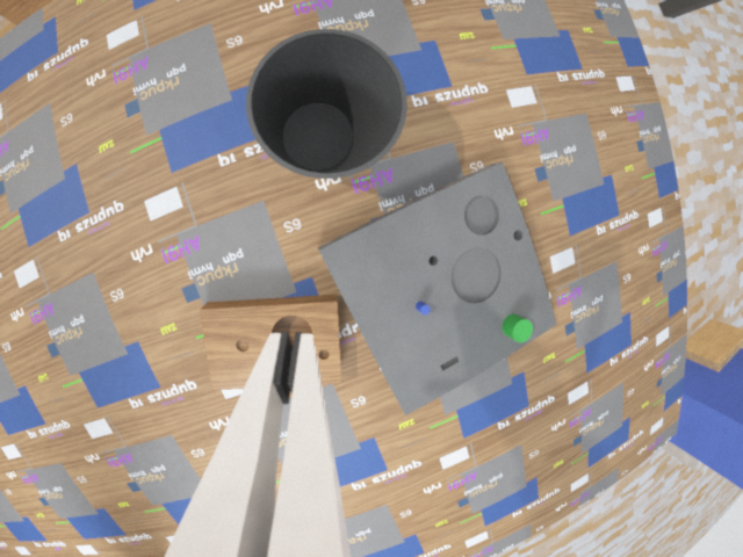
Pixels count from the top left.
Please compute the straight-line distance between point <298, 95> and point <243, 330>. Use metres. about 0.186 metres
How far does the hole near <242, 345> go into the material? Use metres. about 0.004 metres
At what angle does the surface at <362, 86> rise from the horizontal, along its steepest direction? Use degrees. about 83°
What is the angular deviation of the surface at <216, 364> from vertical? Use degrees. about 90°
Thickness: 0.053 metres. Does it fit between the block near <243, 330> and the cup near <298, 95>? yes
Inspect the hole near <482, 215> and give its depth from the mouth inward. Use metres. about 0.007 metres
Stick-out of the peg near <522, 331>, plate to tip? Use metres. about 0.019 metres
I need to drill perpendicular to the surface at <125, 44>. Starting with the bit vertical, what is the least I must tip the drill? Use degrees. about 0°
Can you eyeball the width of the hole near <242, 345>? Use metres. about 0.011 metres
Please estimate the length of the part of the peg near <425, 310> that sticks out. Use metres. about 0.014 metres
